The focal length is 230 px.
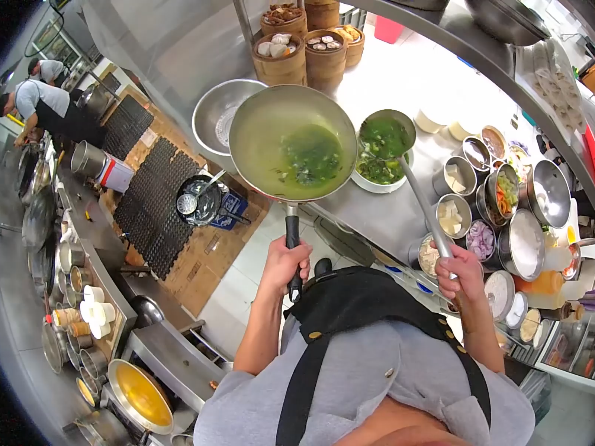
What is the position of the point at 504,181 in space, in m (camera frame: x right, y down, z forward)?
(0.585, -0.118, 0.449)

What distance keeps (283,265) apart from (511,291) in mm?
686

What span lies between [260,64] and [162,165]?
4.843 ft

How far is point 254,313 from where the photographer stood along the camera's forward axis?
0.378 metres

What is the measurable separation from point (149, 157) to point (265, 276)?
1.865 metres

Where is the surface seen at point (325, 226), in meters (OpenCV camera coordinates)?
(0.130, 0.016, 1.075)

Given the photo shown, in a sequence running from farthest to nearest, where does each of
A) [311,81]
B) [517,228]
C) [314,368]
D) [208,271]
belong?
[208,271] → [311,81] → [517,228] → [314,368]

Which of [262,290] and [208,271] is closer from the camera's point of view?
[262,290]

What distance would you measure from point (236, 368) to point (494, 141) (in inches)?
38.84

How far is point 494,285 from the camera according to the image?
1.591ft

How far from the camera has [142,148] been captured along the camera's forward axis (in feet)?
5.537

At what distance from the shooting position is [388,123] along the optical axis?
18.53 inches

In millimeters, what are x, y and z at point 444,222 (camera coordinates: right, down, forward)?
(415, 2, 559)

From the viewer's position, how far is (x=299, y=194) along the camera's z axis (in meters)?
0.509

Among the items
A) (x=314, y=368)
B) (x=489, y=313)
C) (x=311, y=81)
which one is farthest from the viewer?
(x=311, y=81)

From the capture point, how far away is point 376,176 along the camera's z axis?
1.888 ft

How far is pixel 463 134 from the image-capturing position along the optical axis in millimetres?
566

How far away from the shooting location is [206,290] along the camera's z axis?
145.5cm

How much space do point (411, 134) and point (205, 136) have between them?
1.811ft

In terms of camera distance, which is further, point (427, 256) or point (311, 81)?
point (311, 81)

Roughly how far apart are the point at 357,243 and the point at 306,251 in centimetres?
67.4

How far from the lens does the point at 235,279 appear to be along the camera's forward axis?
1411mm
